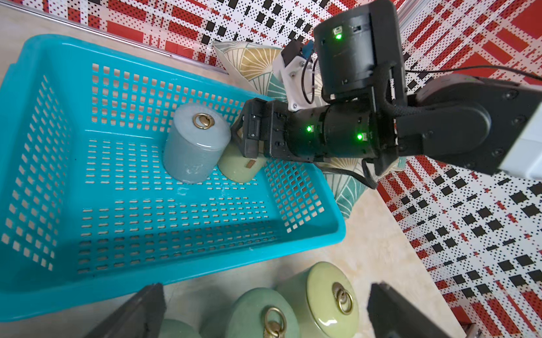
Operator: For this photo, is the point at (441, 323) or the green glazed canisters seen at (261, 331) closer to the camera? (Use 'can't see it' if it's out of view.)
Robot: The closer one is the green glazed canisters seen at (261, 331).
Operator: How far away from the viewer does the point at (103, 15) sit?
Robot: 44.6 cm from the camera.
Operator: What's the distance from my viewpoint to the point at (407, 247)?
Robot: The camera is 59.1 cm from the point at (407, 247).
